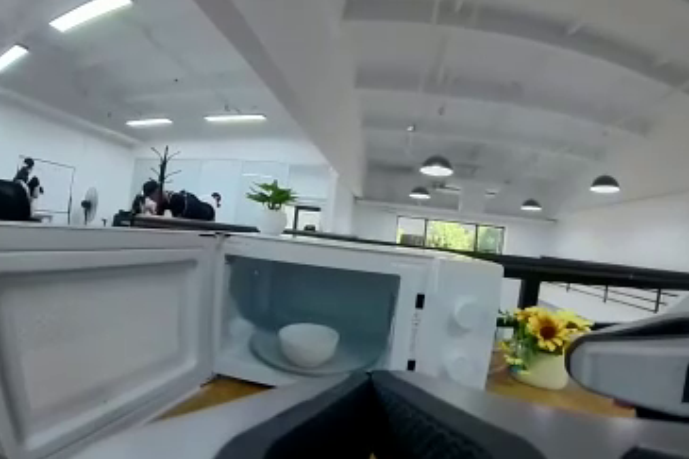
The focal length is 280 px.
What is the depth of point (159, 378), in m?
0.310
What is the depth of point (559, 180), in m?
5.760
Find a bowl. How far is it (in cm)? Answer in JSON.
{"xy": [306, 344], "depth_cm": 44.0}
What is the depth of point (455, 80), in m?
3.941
